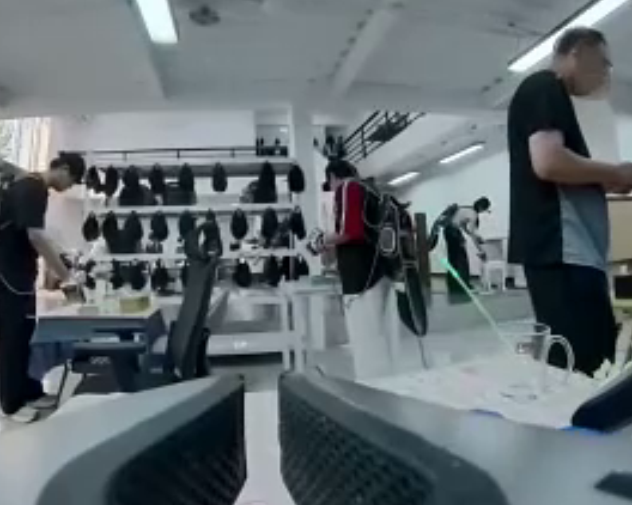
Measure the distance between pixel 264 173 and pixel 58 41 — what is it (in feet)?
7.182

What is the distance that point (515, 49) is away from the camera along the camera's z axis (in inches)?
128.64

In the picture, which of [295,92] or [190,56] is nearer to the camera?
[190,56]

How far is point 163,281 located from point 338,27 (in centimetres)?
269.3

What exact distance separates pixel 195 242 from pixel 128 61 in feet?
8.337

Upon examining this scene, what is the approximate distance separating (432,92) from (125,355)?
170.32 inches

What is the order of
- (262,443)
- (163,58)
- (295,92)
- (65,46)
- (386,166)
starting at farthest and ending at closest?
1. (386,166)
2. (295,92)
3. (163,58)
4. (65,46)
5. (262,443)

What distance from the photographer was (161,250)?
117.20 inches

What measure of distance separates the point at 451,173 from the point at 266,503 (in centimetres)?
577.6

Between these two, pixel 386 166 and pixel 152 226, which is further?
pixel 386 166

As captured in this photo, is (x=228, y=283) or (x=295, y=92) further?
(x=295, y=92)

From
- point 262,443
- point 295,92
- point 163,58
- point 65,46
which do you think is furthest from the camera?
point 295,92

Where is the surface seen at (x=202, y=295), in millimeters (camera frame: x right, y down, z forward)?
(-408, 163, 1277)

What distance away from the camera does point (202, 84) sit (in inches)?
137.47

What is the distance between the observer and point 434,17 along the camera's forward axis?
2.712 meters

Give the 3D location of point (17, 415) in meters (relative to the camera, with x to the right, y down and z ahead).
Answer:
(-1.795, 1.088, 1.751)

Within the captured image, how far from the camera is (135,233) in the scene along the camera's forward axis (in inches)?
112.83

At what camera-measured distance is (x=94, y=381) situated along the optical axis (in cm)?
140.3

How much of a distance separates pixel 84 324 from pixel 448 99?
4.446m

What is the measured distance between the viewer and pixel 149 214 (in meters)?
2.901

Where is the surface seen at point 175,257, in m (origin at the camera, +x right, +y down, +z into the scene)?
(-1.191, 0.059, 2.959)

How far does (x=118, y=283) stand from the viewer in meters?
2.832

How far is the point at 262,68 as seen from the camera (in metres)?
3.374
